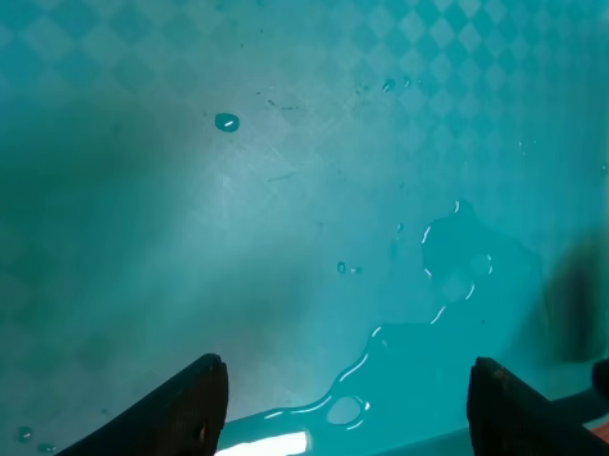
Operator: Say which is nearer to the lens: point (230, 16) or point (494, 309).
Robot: Point (230, 16).
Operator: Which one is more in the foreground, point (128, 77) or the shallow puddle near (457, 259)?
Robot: Point (128, 77).
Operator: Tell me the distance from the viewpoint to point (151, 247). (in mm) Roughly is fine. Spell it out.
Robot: One hundred seventy-two millimetres.
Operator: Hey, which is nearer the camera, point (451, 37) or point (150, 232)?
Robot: Point (150, 232).
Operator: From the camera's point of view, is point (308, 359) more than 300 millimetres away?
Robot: No.
